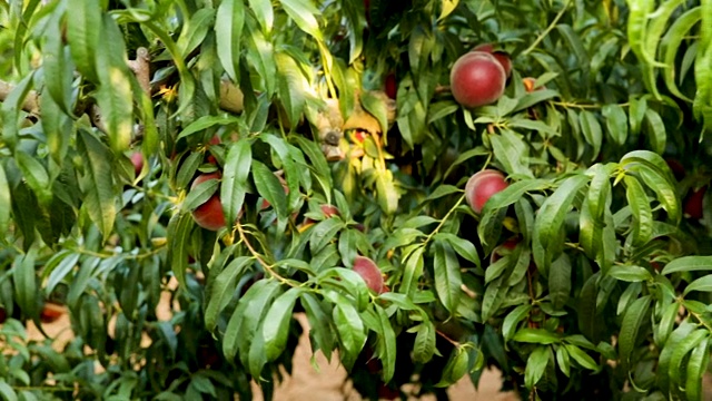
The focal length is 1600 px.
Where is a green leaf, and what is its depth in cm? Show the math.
Position in the image: (115, 87)
Opposite edges: (108, 15), (120, 152)
Span in the image = sqrt((120 - 108)^2 + (152 - 15)^2) = 138 px
Physical span ≈ 13.0 cm
Distance = focal length * physical span / span in the image = 1600 * 13.0 / 138 = 150.7 cm
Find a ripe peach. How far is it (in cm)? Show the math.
Position in the image: (209, 206)
Opposite edges: (205, 174), (211, 230)
Span in the image = sqrt((211 - 205)^2 + (230 - 174)^2) = 56 px
Physical span ≈ 6.7 cm
Distance = focal length * physical span / span in the image = 1600 * 6.7 / 56 = 191.4 cm
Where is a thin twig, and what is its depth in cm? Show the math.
Position in the image: (259, 256)
Opposite edges: (235, 224), (289, 285)
Span in the image = sqrt((289 - 235)^2 + (285 - 224)^2) = 81 px
Physical span ≈ 9.4 cm
Distance = focal length * physical span / span in the image = 1600 * 9.4 / 81 = 185.7 cm
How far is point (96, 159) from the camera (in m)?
1.744
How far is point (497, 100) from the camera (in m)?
2.287
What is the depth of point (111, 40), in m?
1.511
